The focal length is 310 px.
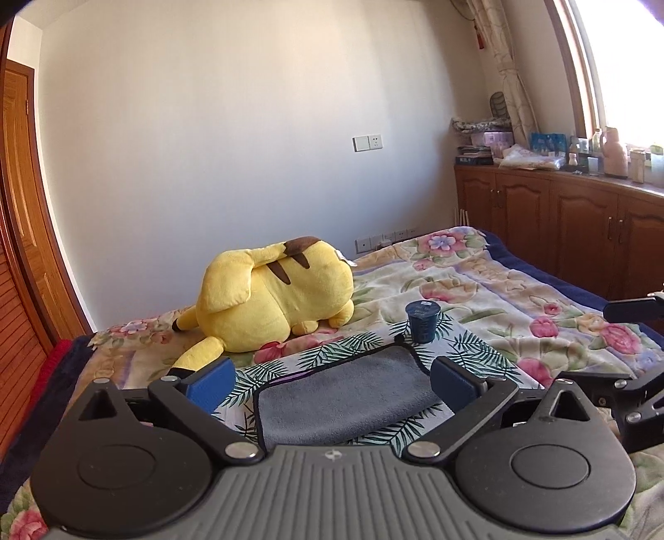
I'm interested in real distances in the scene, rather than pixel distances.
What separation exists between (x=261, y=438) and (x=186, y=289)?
4.688 ft

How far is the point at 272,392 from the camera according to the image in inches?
19.72

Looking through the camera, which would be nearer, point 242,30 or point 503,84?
point 242,30

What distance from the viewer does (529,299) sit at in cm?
66.6

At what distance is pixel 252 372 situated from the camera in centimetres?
57.3

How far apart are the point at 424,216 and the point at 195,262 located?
1.38m

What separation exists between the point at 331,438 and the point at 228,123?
5.010 feet

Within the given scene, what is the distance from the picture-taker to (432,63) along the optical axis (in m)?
1.48

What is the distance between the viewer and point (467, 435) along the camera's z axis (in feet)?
0.21

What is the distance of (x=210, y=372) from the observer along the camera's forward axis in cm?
11.5

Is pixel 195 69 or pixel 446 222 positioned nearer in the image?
pixel 195 69

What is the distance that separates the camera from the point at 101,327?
150.4 cm

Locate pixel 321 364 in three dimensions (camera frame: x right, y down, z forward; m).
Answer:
(-0.028, 0.143, 0.574)

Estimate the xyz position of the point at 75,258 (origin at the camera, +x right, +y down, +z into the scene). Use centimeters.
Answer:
(-151.6, -17.3, 132.1)

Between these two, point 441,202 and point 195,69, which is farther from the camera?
point 441,202

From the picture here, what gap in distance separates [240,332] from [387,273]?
48.9 cm

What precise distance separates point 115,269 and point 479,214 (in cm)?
215.7

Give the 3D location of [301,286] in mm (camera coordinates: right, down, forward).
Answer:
(-76, -4, 688)

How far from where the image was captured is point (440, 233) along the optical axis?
3.518ft

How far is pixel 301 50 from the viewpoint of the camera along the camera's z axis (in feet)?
4.26

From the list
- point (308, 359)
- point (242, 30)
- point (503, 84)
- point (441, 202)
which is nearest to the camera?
point (308, 359)

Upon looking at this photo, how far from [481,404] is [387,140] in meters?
1.78

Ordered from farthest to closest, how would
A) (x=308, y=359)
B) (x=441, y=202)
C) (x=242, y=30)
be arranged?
1. (x=441, y=202)
2. (x=242, y=30)
3. (x=308, y=359)
